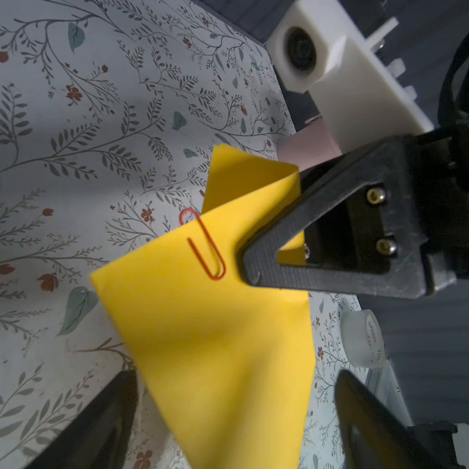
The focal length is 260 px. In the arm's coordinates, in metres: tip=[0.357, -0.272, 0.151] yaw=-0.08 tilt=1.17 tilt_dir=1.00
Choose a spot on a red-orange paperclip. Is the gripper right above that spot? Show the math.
Red-orange paperclip: at (202, 243)
Spot straight below the gripper: (216, 382)
Gap right in the image ≈ -0.022 m
Gap up in the image ≈ 0.042 m
Image right, in the arm's axes = (cos(yaw), sin(yaw)) = (cos(-0.08), sin(-0.08)) = (0.997, -0.080)
Image up, in the arm's axes = (-sin(yaw), cos(yaw)) = (0.080, 0.997)
Move = gap right * image right + gap up * image up = -0.022 * (0.997, -0.080) + 0.042 * (0.080, 0.997) = (-0.019, 0.044) m
Target = tip + move = (0.357, -0.272) + (-0.019, 0.044) = (0.338, -0.228) m
Length of the move = sqrt((-0.019)^2 + 0.044^2) = 0.048 m
Lined up (within 0.02 m)? 0.048 >= 0.02, so no
